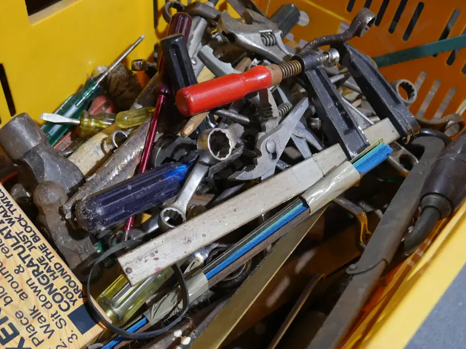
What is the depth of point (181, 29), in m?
0.52
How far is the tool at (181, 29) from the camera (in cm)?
53.3
